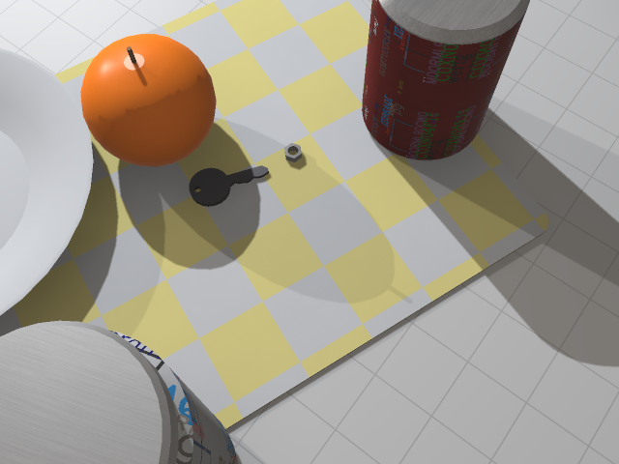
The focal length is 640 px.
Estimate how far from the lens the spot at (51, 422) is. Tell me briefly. The camera is 18.3 cm from the spot at (51, 422).
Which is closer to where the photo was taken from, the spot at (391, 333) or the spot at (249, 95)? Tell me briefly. The nearer one is the spot at (391, 333).
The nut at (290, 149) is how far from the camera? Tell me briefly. That's 38.9 cm.
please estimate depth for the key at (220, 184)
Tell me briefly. 37.8 cm from the camera.
